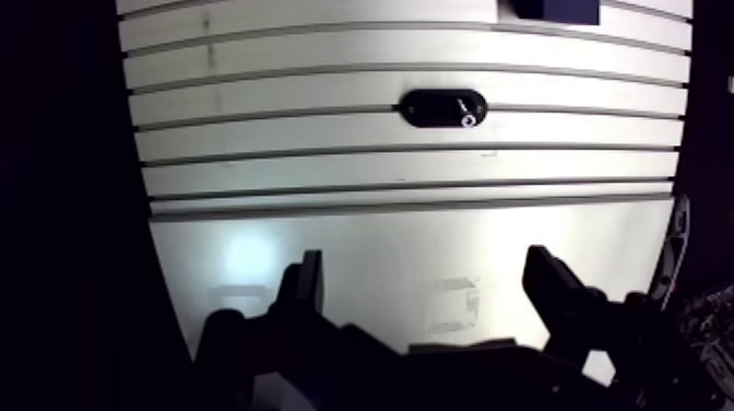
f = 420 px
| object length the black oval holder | 11.4 centimetres |
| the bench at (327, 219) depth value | 53.5 centimetres |
